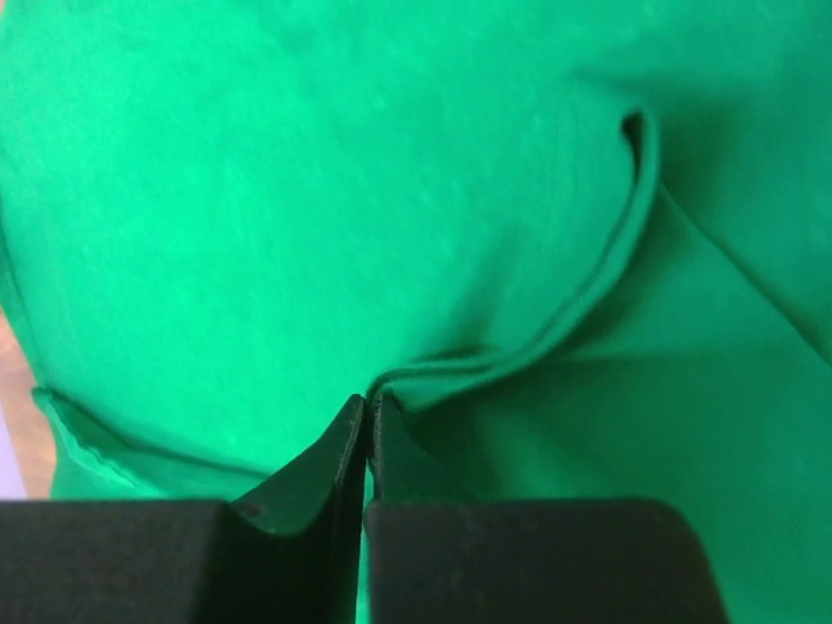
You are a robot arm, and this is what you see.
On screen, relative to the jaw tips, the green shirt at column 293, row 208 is higher.
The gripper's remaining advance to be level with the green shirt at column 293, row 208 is 8.3 centimeters.
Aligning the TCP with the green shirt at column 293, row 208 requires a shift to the left.
